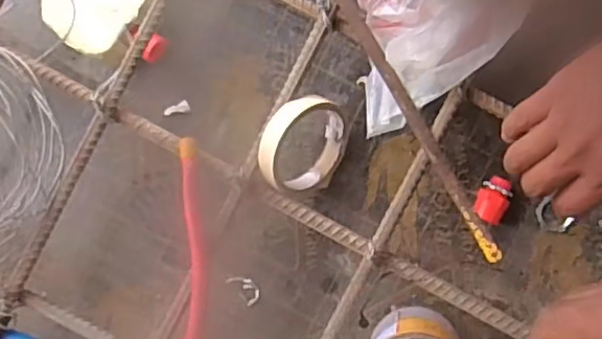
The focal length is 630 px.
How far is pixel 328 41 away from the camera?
592 millimetres

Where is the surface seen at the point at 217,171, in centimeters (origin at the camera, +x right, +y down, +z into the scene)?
(-7.0, 0.1, 56.0)

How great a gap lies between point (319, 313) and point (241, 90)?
0.220 metres

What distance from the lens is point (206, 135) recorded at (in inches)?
24.22

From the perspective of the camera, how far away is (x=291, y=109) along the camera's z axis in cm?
52.8

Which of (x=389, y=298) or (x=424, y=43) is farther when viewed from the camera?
(x=389, y=298)

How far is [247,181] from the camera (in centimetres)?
53.4

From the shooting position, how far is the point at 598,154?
1.291 ft

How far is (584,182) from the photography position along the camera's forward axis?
1.333 feet

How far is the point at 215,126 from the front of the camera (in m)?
0.614

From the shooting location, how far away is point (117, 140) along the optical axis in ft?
2.022

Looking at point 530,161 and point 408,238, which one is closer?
point 530,161

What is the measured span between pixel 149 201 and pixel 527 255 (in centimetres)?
35.6

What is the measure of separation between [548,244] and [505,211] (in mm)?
54

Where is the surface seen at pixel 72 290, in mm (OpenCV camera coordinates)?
(-210, 112, 625)

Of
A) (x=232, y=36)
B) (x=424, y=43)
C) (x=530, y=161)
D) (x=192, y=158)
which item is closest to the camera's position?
(x=530, y=161)

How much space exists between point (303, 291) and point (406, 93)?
214 millimetres

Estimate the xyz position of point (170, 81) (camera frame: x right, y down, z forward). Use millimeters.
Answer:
(-122, -85, 619)

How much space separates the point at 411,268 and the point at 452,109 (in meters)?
0.136

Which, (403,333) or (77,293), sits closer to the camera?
(403,333)

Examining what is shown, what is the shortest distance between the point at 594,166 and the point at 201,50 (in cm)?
37.4

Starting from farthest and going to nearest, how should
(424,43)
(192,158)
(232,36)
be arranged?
(232,36)
(192,158)
(424,43)

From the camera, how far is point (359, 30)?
0.511 metres
